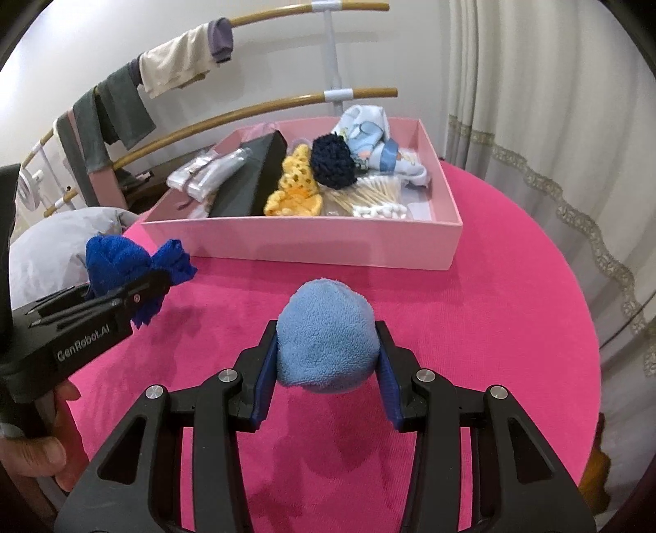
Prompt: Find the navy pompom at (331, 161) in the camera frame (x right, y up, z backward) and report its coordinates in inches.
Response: 0.2, 3.6, -8.4

